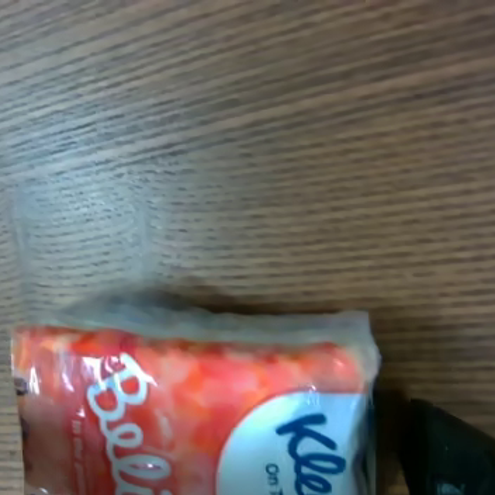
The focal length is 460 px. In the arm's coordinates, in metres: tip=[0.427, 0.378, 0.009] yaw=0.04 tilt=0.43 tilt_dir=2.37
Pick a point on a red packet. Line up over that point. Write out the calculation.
Red packet: at (156, 380)
Going straight down, the gripper lands at: (180, 419)
Gap right in the picture ≈ 0.000 m
Gap up in the picture ≈ 0.013 m
Picture right, in the arm's axes = (cos(yaw), sin(yaw)) = (cos(0.04), sin(0.04)) = (0.999, 0.040)
Picture up, in the arm's axes = (-sin(yaw), cos(yaw)) = (-0.040, 0.999)
Move = gap right * picture right + gap up * picture up = 0.000 * (0.999, 0.040) + 0.013 * (-0.040, 0.999) = (-0.001, 0.013) m
Goal = tip + move = (0.427, 0.378) + (-0.001, 0.013) = (0.426, 0.391) m
Distance to move = sqrt((-0.001)^2 + 0.013^2) = 0.013 m
Lined up before the move (within 0.02 m)? 0.013 < 0.02, so yes
